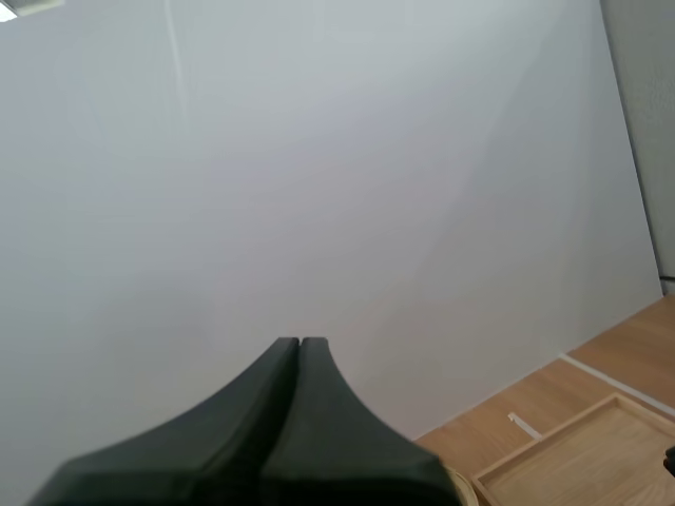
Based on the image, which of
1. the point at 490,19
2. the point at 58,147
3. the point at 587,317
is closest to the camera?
the point at 58,147

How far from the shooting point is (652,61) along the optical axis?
25.23 inches

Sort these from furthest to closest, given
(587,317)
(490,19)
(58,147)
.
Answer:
(587,317) → (490,19) → (58,147)

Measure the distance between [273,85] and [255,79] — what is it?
0.078 feet

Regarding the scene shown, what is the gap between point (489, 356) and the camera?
0.72 m

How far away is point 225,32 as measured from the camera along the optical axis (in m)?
0.51

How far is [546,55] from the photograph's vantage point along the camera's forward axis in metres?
0.64

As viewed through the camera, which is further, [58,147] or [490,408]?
[490,408]

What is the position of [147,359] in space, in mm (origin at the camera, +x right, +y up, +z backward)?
(-265, -153, -555)

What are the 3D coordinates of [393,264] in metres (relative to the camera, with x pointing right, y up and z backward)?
(0.079, -0.026, -0.634)

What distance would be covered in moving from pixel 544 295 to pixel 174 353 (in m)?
0.62

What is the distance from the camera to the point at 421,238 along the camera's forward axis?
63.9cm

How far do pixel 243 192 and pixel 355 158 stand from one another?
0.538 ft

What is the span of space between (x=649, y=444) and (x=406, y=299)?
362 millimetres

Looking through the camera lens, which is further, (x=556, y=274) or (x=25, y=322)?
(x=556, y=274)

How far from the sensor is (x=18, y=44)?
455 mm

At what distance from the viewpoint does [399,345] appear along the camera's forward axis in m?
0.67

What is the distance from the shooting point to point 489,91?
0.63 m

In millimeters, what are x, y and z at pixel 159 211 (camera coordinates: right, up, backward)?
(-232, 46, -522)

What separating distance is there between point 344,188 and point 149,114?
26.7 centimetres

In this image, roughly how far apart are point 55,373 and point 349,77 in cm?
55.0

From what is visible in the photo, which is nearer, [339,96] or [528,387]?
[339,96]

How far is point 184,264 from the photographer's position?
1.785 feet
